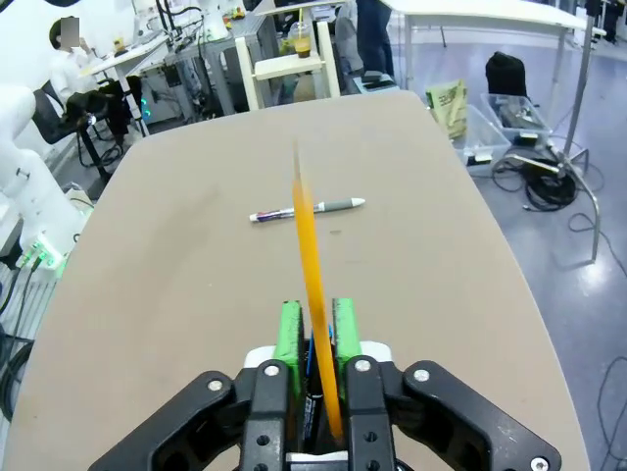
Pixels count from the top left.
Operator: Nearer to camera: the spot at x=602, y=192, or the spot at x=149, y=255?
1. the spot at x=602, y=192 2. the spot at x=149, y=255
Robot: 2
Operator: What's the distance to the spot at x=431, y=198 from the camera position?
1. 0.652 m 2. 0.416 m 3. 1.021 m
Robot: 2
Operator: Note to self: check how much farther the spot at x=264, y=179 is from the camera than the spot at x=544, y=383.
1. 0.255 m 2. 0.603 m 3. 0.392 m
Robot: 1
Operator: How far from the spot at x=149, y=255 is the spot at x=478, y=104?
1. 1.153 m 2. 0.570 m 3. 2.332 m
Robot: 3
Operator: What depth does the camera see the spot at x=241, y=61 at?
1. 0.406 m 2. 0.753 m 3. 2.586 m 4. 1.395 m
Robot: 4
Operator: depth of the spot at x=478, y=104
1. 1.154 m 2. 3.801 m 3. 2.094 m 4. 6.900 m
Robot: 3
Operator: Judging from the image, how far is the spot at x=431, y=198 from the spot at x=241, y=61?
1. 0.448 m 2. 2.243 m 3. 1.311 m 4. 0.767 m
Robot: 3
